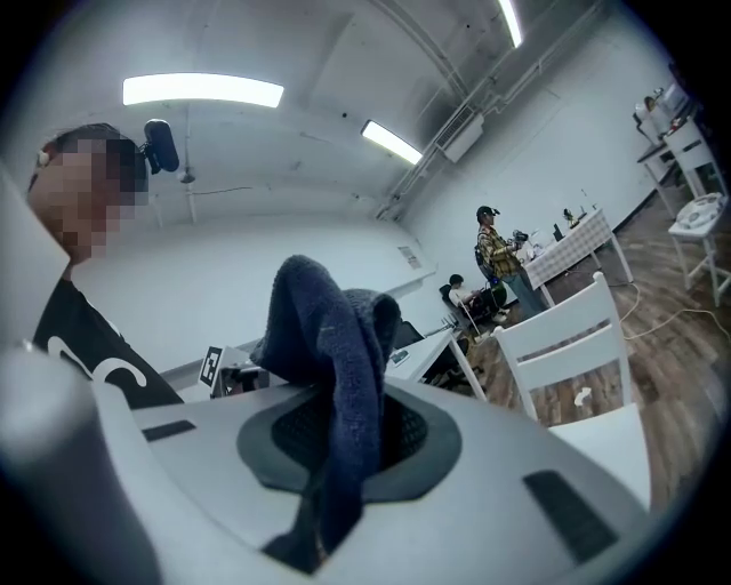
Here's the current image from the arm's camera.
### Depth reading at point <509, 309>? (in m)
2.56 metres

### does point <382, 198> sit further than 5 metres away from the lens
Nope

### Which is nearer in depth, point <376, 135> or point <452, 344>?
Point <452, 344>

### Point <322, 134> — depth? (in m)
1.66 metres

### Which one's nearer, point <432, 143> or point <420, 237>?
Point <432, 143>

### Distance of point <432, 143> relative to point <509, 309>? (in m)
3.14 metres

